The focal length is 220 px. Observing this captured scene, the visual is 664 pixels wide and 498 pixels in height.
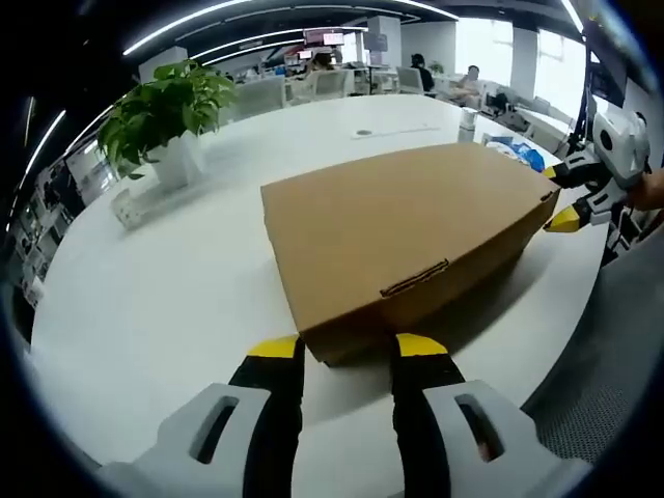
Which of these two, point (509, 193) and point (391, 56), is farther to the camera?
point (391, 56)

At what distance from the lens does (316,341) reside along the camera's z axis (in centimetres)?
9.8

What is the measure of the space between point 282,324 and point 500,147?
444mm

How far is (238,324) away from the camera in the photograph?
19.5cm

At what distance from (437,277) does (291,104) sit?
278.5 cm

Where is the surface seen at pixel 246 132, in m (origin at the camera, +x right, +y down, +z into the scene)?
(-0.336, -0.383, 0.660)

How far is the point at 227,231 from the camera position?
294 mm

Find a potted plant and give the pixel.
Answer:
[167, 114]

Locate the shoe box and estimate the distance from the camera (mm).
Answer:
(405, 233), 126 mm

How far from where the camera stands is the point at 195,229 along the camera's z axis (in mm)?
305

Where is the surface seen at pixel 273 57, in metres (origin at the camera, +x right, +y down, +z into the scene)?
(-1.860, -5.004, 4.243)

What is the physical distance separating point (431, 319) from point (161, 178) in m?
0.611

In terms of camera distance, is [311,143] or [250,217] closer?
[250,217]

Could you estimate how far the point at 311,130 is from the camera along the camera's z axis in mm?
571

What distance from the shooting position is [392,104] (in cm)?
79.7

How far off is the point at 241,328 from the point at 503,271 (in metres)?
0.302

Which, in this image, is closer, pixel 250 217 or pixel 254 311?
pixel 254 311

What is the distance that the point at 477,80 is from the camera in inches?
100.14

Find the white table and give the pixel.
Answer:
[156, 301]

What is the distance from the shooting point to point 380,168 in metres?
0.191
